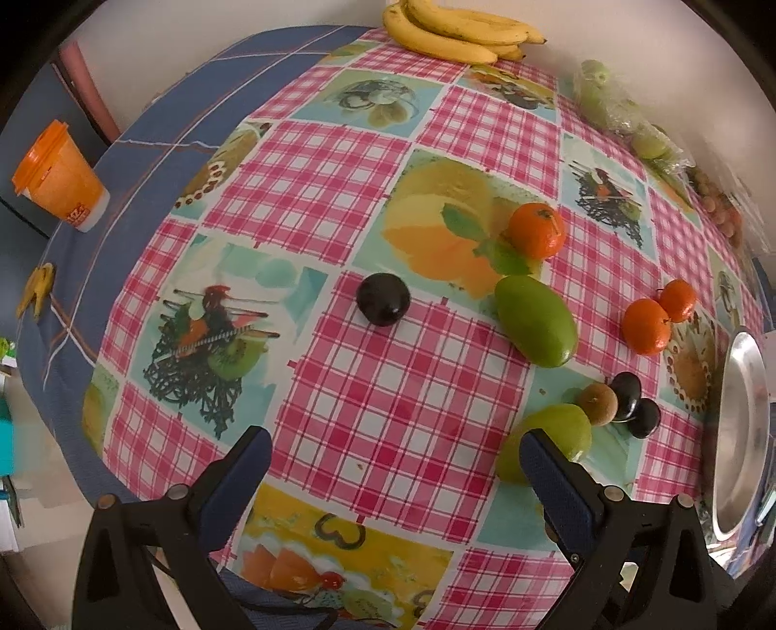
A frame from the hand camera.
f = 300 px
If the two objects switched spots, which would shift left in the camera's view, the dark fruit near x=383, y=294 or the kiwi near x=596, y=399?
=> the kiwi
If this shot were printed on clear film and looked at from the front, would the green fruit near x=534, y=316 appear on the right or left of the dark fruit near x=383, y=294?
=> right
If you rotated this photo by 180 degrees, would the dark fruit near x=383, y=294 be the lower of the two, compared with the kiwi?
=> yes
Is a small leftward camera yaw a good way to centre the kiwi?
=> no
